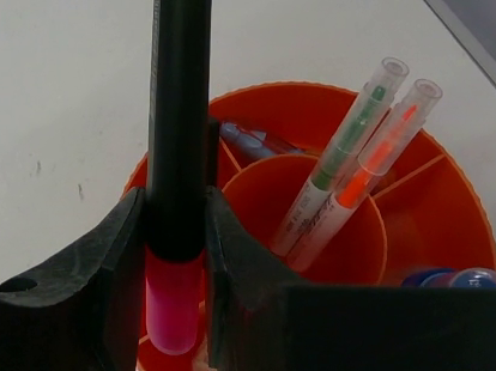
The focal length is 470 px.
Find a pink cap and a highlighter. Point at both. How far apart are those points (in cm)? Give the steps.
Pink cap: at (174, 281), depth ≈ 13.1 cm
Highlighter: at (176, 180), depth ≈ 12.4 cm
Gap in the image plane ≈ 2.9 cm
Depth gap = 13.1 - 12.4 = 0.7 cm
Straight-line distance = √(gap in the image plane² + depth gap²) = √(2.9² + 0.7²) = 3.0 cm
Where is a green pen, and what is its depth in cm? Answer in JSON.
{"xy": [373, 101], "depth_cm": 14.0}
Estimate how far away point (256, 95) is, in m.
0.215
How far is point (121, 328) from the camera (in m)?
0.082
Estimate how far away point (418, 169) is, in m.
0.181
